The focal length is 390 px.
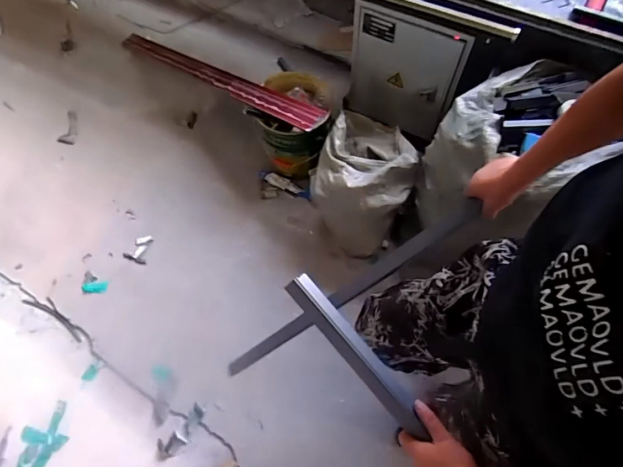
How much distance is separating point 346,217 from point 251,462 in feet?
3.007

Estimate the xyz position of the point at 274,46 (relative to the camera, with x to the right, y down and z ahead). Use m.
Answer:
(-0.206, -1.034, 2.160)

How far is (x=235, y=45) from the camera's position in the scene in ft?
6.926

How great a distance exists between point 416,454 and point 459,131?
78.2 centimetres

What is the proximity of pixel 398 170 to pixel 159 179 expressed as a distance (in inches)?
43.96

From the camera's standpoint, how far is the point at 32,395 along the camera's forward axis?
55.52 inches

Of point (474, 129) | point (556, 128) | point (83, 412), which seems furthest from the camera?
point (83, 412)

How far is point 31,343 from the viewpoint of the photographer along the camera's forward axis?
149.7 cm

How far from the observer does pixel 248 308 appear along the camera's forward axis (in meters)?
1.569

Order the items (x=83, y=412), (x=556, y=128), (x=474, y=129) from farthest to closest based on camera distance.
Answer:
1. (x=83, y=412)
2. (x=474, y=129)
3. (x=556, y=128)

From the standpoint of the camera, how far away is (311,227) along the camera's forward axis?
1623 millimetres

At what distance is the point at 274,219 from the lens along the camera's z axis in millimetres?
1697

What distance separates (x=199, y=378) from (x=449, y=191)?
1.060 m

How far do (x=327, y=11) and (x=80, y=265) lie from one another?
188.9 cm

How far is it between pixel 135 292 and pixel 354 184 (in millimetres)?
972

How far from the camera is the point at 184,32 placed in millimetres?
2124

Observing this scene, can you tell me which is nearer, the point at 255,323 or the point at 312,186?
the point at 312,186

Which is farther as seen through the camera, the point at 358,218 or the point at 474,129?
the point at 358,218

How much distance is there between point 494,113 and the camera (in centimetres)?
99.8

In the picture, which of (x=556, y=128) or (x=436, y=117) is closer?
(x=556, y=128)

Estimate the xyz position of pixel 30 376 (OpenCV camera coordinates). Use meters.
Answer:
(-1.037, 0.526, 1.444)

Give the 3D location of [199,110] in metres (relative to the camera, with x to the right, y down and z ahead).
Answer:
(-0.569, -0.628, 1.991)

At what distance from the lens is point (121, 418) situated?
53.55 inches
